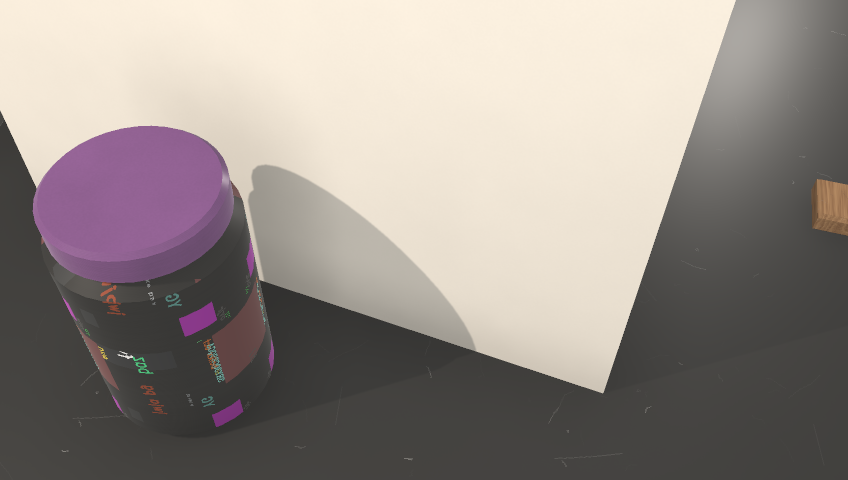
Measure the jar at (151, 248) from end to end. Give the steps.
Physical size ≈ 12.7 cm
Edge pixels: (99, 135), (230, 419)
Size in pixels = √((230 − 99)² + (419 − 135)²) = 313 px
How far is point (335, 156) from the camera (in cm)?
32.6
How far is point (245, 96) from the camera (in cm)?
32.1
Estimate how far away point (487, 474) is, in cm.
34.6
